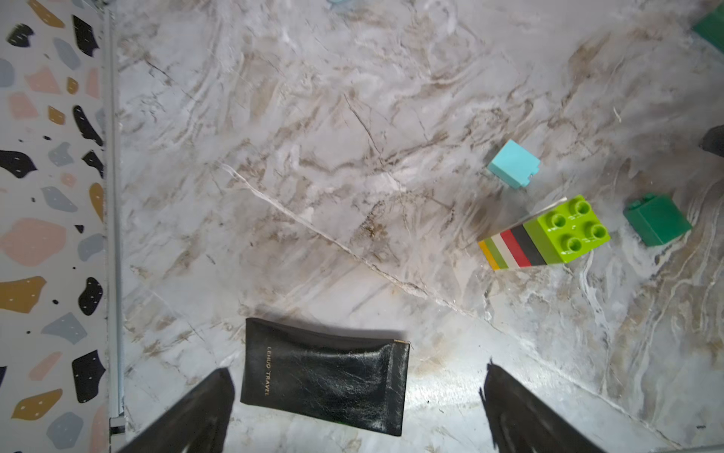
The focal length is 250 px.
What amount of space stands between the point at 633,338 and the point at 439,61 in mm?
355

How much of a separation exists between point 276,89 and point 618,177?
42.1cm

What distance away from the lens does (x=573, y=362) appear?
255mm

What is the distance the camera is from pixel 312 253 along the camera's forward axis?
0.997ft

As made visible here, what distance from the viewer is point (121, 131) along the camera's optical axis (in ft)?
1.19

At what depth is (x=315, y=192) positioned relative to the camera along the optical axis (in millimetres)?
315

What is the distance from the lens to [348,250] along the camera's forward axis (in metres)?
0.30

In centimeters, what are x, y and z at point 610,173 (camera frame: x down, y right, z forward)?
(-6.5, 27.8, 27.9)

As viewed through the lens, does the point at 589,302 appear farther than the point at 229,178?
No

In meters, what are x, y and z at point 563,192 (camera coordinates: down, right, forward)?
(-0.045, 0.228, 0.281)

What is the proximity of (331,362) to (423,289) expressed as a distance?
0.12m

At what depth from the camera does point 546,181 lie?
0.28 meters

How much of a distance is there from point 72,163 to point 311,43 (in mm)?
381

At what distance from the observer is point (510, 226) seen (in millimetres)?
283

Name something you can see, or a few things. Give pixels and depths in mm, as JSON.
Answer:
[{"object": "loose light blue brick", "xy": [513, 163], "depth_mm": 276}, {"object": "black leather pouch", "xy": [325, 376], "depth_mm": 262}]

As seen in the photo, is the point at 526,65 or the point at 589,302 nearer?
the point at 589,302

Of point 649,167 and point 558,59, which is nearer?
point 649,167

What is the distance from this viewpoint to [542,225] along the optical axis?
16.5cm
